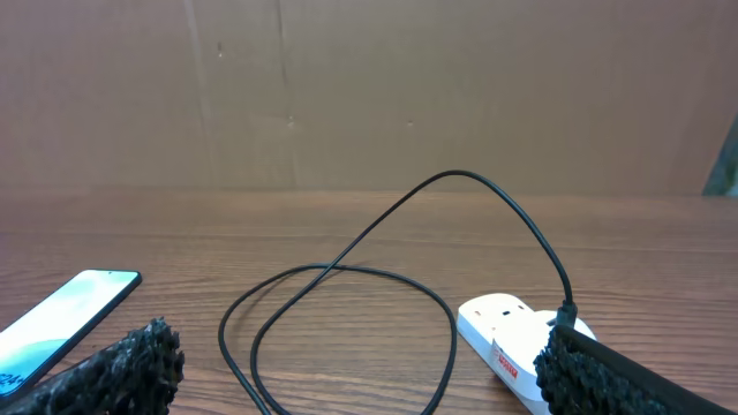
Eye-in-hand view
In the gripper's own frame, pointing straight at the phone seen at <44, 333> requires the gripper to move down.
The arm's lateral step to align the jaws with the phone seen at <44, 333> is 30cm to the left.
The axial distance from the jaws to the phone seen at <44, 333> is 19cm.
